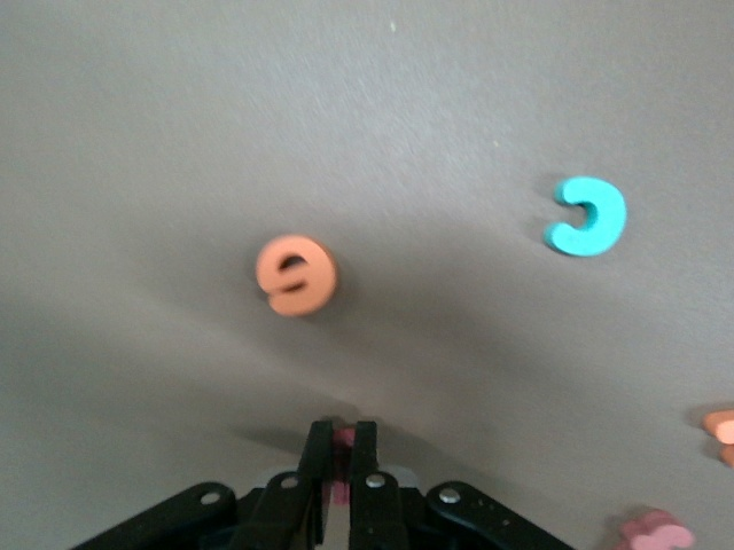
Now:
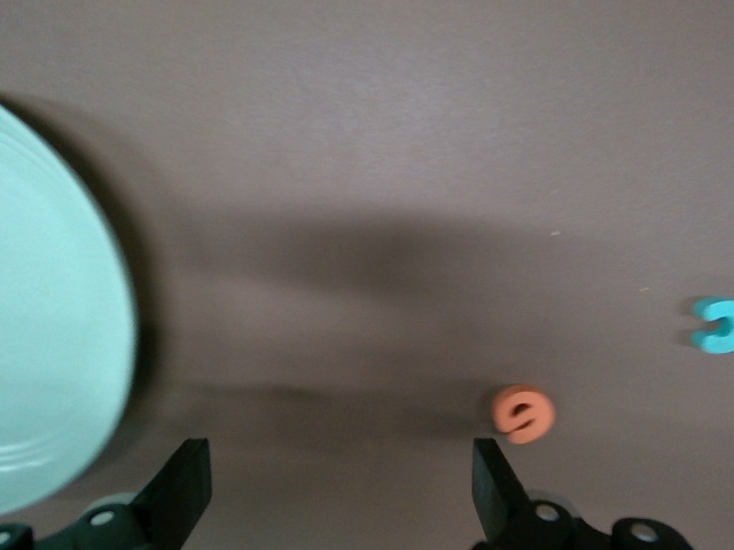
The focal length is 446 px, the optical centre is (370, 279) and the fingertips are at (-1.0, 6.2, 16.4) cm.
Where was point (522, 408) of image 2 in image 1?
[294, 262]
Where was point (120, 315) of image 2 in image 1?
out of view
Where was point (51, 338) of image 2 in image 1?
out of view
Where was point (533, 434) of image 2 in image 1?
[304, 305]
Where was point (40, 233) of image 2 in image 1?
out of view
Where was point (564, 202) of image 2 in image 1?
out of view
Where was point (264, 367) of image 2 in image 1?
out of view
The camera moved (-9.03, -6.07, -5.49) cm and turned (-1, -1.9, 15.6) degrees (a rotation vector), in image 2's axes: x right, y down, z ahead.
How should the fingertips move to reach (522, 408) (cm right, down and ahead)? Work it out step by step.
Match in image 1: (294, 262)
Lens distortion: small
Corrected for the turn = (294, 262) rotated by (1, 1.9, -15.6) degrees = (306, 273)
Parallax in x = 306 - 522 = -216 px
Pixels from centre = 306 - 370 = -64 px
Depth = (focal length × move right - pixels from centre × move ahead) / parallax = (446 × (-9.03) - (-64) × (-5.49)) / (-216) = (-4027.38 - 351.36) / (-216) = -4378.74 / (-216) = 20.3 cm
Right of the camera = (x - centre x) × depth / focal length = (522 - 370) × 20.3 / 446 = 6.9 cm
Down from the camera = (y - centre y) × depth / focal length = (408 - 279) × 20.3 / 446 = 5.9 cm
Offset = (right, down, depth) - fingertips = (6.9, 5.9, 20.3) - (-1.0, 6.2, 16.4) = (7.9, -0.3, 3.9) cm
Between the fingers? no
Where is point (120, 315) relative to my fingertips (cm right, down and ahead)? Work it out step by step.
Match in image 1: out of view, so can't triangulate
Depth by eye ≈ 18.0 cm
Right of the camera = (x - centre x) × depth / focal length = (120 - 370) × 18.0 / 446 = -10.1 cm
Down from the camera = (y - centre y) × depth / focal length = (315 - 279) × 18.0 / 446 = 1.5 cm
Offset = (right, down, depth) - fingertips = (-10.1, 1.5, 18.0) - (-1.0, 6.2, 16.4) = (-9.1, -4.7, 1.6) cm
Between the fingers? no
